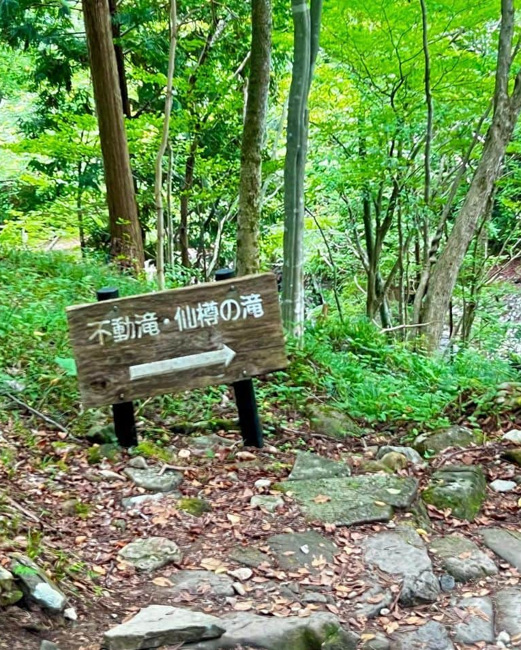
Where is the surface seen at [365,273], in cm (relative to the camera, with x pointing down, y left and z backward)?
(-137, -278, -1750)

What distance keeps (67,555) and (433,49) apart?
9.26 meters

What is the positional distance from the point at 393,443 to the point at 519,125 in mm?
8350

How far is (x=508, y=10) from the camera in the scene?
7.89 m

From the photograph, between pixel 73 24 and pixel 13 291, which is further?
pixel 73 24

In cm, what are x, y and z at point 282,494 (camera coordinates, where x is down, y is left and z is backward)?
(115, -15, -450)

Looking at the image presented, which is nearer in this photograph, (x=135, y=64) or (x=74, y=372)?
(x=74, y=372)

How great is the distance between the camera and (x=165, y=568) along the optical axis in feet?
12.0

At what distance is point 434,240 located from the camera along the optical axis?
12.6 m

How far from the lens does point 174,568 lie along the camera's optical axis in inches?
145

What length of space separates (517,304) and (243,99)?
10.1 meters

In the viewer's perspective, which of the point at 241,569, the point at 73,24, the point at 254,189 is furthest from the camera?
the point at 73,24

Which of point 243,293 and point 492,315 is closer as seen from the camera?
point 243,293

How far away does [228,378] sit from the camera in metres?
4.68

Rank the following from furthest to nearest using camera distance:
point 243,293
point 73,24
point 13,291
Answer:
point 73,24 → point 13,291 → point 243,293

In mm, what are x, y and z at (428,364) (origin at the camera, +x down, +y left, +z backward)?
(401, -1693, -6652)

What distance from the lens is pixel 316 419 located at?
562 cm

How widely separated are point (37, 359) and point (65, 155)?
24.8 ft

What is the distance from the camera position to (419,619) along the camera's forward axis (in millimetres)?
3377

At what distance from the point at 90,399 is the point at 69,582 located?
147 cm

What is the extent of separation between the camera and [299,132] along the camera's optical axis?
6.89 m

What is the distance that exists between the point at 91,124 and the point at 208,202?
12.1 feet

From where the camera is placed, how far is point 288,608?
3.37 metres
